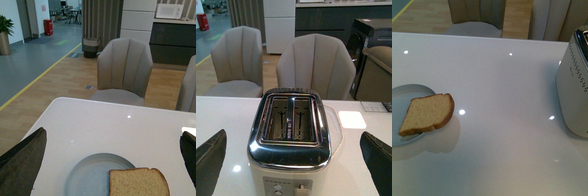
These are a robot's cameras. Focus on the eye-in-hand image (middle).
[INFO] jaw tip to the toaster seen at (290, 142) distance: 7.9 inches
